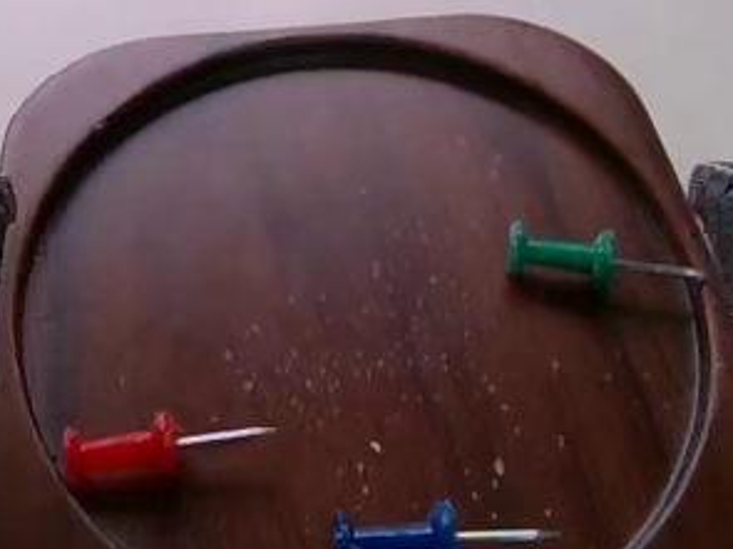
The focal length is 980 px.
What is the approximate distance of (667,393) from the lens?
13.2 centimetres

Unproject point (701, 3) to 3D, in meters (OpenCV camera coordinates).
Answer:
(0.061, -0.050, 0.183)

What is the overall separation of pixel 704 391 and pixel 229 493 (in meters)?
0.06

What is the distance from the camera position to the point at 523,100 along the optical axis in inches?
6.05

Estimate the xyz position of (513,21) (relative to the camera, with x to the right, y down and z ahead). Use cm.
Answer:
(2.4, -4.1, 16.0)

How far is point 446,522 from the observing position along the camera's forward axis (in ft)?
0.38

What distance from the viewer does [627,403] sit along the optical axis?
0.13 metres

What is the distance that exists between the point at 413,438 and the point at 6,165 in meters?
0.07

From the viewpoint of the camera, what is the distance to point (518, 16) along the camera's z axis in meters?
0.18

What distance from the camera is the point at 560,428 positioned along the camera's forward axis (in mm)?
128

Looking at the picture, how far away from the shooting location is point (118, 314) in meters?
0.13

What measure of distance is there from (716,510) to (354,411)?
42mm

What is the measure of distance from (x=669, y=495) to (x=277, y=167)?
0.216 ft

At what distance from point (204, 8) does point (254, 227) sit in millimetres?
54

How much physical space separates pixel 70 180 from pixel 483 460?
0.222 feet

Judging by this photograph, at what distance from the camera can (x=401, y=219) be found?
141mm

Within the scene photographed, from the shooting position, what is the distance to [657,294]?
13.9 cm

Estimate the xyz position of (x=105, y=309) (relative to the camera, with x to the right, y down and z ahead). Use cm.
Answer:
(-3.5, 0.5, 12.9)
